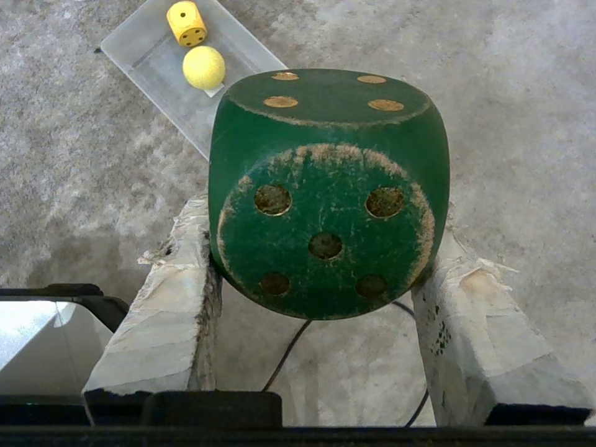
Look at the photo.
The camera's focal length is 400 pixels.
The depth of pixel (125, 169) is six hundred forty-nine millimetres.
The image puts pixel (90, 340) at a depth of three hundred seventy-eight millimetres.
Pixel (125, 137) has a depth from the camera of six hundred fifty-four millimetres.
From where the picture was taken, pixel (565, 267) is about six hundred fifty-two millimetres away.
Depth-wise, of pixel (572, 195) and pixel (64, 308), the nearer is pixel (64, 308).
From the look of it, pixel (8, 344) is three hundred seventy millimetres from the camera.
